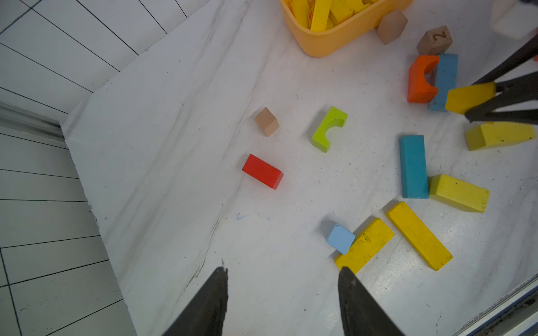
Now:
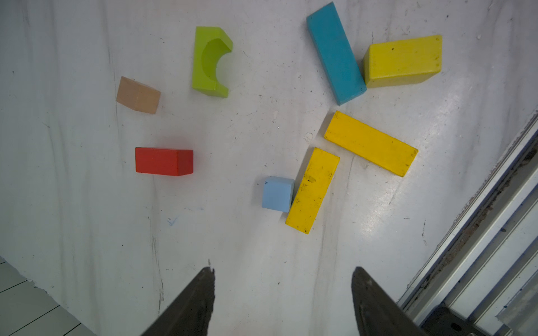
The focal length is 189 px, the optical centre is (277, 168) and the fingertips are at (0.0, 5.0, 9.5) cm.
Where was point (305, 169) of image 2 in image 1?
[365, 229]
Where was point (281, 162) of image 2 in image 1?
[346, 215]
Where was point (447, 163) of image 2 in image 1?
[469, 277]
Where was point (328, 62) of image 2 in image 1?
[408, 168]
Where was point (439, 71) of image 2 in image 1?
[483, 212]
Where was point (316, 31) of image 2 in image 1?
[407, 146]
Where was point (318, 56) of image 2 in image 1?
[400, 160]
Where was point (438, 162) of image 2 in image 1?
[463, 273]
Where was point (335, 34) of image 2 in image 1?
[419, 154]
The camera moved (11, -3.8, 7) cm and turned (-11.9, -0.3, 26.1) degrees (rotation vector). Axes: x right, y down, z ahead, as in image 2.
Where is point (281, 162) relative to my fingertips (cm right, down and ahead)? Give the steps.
In image 1: (346, 215)
Lens distortion: small
With the camera's turn undone = (346, 215) rotated by (11.9, 0.3, -26.1) degrees = (351, 142)
Parallax in x = 351 - 281 = 70 px
Pixels from centre = 351 - 277 = 74 px
Depth = (focal length * move right - pixels from centre * move ahead) / parallax = (189 * 11 - 74 * 7) / 70 = (2079 - 518) / 70 = 1561 / 70 = 22.3 cm
Right of the camera = (x - centre x) * depth / focal length = (281 - 277) * 22.3 / 189 = 0.5 cm
Down from the camera = (y - centre y) * depth / focal length = (162 - 168) * 22.3 / 189 = -0.7 cm
From the fingertips = (right, down, depth) - fingertips = (0.5, -0.7, 22.3) - (0.0, 5.0, 9.5) = (0.5, -5.7, 12.8) cm
Would the fingertips close on that exact spot? no
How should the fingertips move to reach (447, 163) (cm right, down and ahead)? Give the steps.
In image 1: (469, 277)
Lens distortion: small
With the camera's turn undone = (469, 277) rotated by (11.9, 0.3, -26.1) degrees = (481, 143)
Parallax in x = 481 - 447 = 34 px
Pixels from centre = 481 - 277 = 204 px
Depth = (focal length * move right - pixels from centre * move ahead) / parallax = (189 * 11 - 204 * 7) / 34 = (2079 - 1428) / 34 = 651 / 34 = 19.1 cm
Right of the camera = (x - centre x) * depth / focal length = (447 - 277) * 19.1 / 189 = 17.2 cm
Down from the camera = (y - centre y) * depth / focal length = (163 - 168) * 19.1 / 189 = -0.5 cm
From the fingertips = (right, down, depth) - fingertips = (17.2, -0.5, 19.1) - (0.0, 5.0, 9.5) = (17.2, -5.5, 9.6) cm
Would the fingertips close on that exact spot? no
